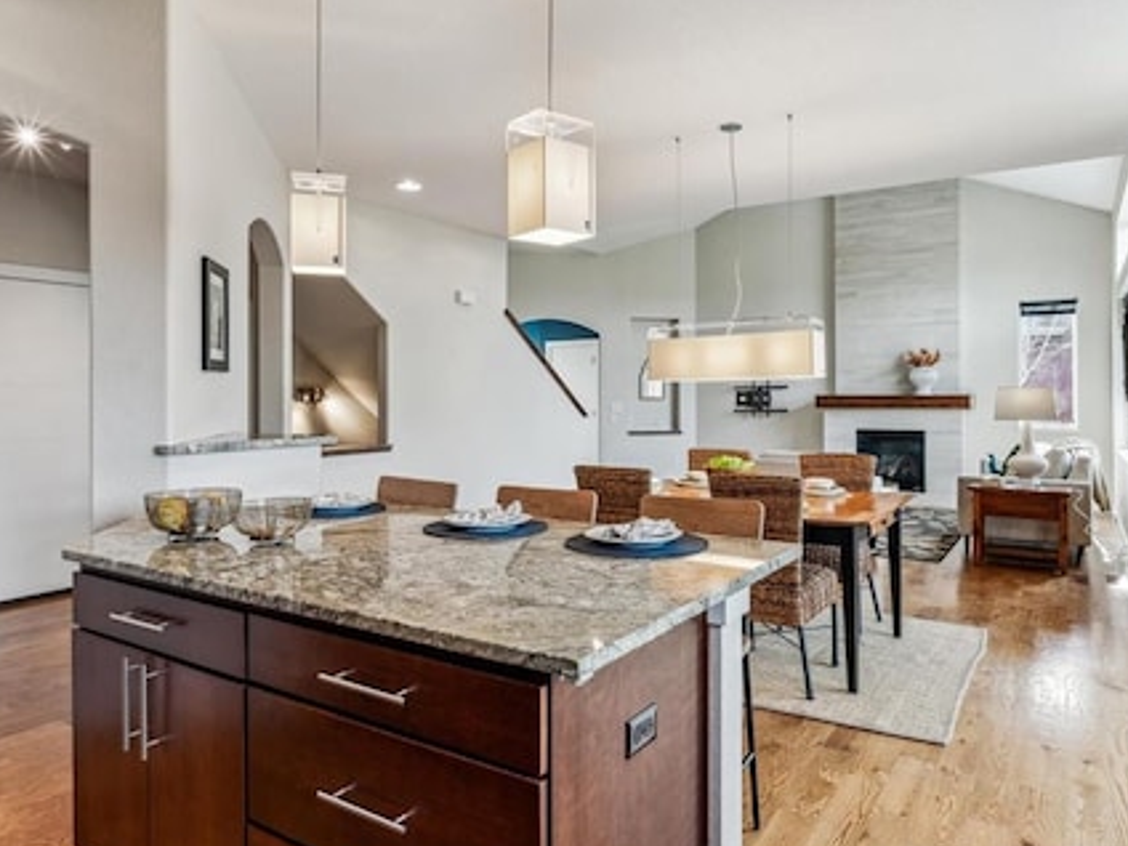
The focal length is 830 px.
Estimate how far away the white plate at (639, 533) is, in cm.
208.0
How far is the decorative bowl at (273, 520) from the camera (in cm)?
211.3
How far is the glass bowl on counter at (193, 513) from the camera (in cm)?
212.5
